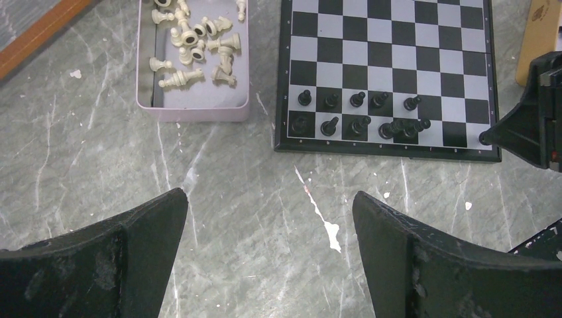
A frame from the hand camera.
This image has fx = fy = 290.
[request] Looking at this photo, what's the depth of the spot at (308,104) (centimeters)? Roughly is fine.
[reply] 34 cm
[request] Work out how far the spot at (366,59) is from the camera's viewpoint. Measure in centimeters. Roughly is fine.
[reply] 35 cm
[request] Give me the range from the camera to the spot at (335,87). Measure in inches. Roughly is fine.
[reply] 13 in
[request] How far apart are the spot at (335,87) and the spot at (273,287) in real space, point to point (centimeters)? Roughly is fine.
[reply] 24 cm
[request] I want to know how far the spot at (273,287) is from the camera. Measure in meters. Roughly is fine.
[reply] 0.32 m
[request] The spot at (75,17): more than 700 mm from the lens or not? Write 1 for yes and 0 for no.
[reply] 0
